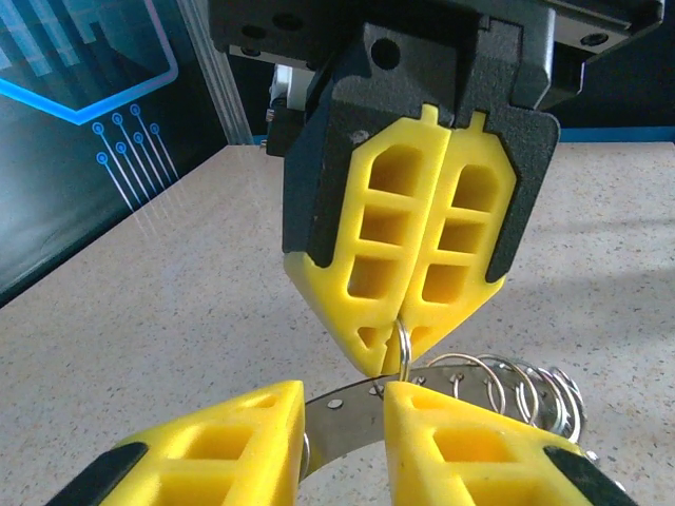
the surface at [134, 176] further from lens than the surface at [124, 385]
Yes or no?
Yes.
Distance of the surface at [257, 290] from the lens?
421 mm.
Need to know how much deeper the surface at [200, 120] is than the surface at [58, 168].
215 mm.
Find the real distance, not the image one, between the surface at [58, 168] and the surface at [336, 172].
618 mm.
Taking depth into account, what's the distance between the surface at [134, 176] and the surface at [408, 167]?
677 mm.
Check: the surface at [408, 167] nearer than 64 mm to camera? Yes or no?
No.
